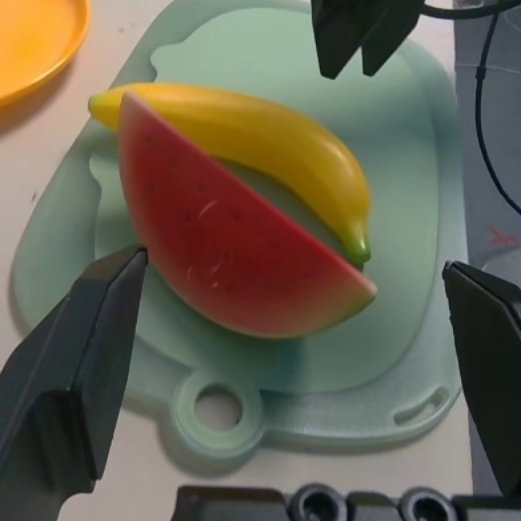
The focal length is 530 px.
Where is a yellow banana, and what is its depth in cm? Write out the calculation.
Position in the image: (253, 132)
Endpoints: (139, 84), (368, 210)
Size in the image = √((368 - 139)² + (210 - 84)²) = 261 px
Actual size ≈ 12.3 cm
Depth = focal length · actual size / size in the image = 530 · 12.3 / 261 = 25.0 cm
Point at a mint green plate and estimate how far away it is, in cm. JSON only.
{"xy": [372, 381], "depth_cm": 21.2}
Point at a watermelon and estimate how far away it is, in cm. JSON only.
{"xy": [241, 263], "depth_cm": 18.1}
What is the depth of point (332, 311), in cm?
17.1
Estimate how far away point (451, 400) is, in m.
0.211
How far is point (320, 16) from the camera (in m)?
0.193
